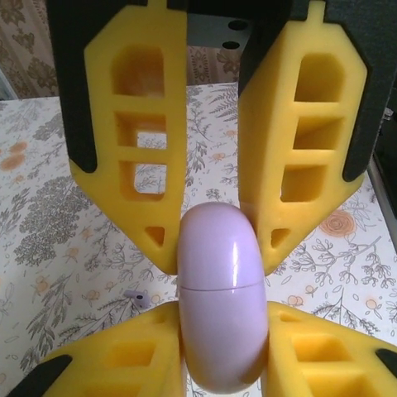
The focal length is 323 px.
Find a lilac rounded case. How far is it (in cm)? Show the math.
Pixel: (223, 307)
Edges: (179, 300), (265, 294)
Size in the image = sqrt((265 - 179)**2 + (300 - 294)**2) = 86 px
Physical size ~ 1.9 cm
Distance = focal length * physical size / size in the image = 323 * 1.9 / 86 = 7.1 cm
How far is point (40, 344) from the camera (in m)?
0.300
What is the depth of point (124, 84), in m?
0.072
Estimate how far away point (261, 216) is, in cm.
8.0
